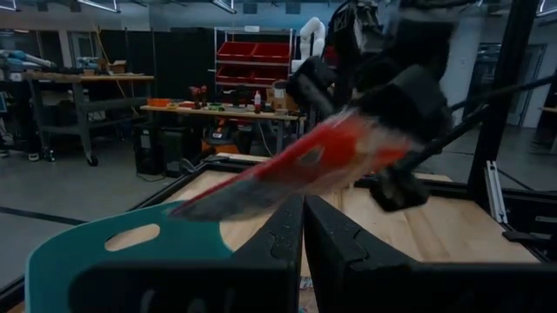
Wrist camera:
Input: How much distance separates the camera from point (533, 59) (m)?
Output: 4.64 m
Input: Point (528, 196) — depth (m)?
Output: 0.69 m
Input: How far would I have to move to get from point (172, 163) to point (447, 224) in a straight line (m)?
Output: 3.25 m
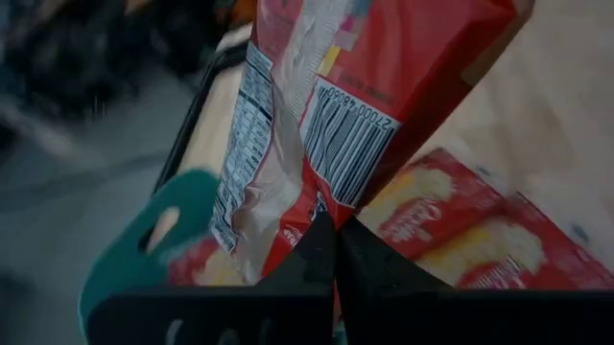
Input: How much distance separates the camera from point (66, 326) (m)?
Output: 1.60 m
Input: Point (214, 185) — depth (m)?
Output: 0.38 m
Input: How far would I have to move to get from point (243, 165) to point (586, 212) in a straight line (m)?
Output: 0.32 m
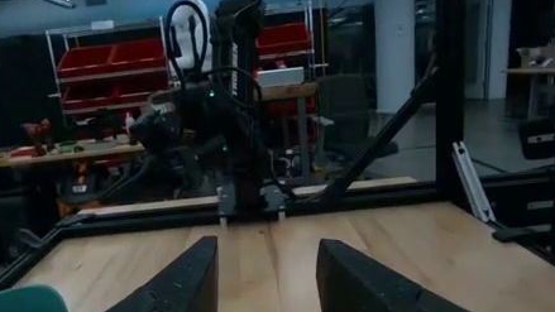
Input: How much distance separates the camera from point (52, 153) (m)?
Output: 3.03 m
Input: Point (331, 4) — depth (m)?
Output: 5.38 m
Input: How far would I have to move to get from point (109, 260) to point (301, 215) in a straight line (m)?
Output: 0.37 m
